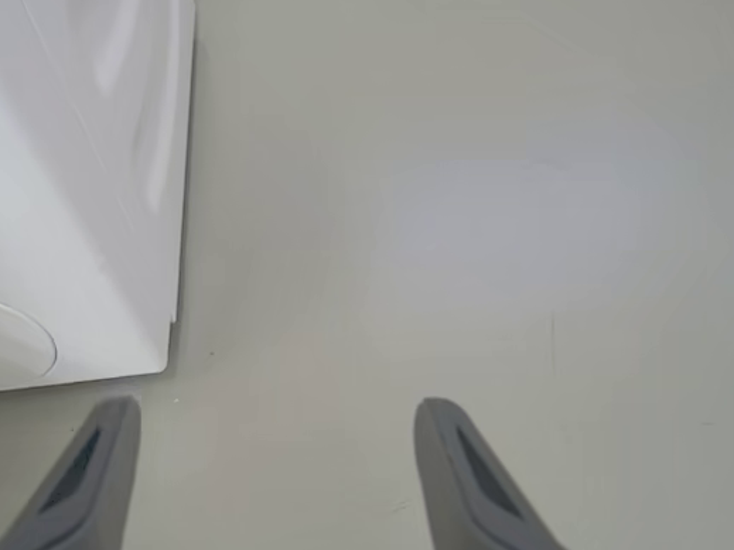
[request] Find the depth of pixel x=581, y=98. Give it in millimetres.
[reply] 518
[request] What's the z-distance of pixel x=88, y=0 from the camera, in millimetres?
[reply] 333
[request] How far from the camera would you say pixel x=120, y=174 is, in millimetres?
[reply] 351
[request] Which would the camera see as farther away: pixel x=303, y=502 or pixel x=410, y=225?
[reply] pixel x=410, y=225
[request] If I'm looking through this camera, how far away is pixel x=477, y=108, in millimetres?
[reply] 522
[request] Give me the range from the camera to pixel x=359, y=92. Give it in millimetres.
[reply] 544
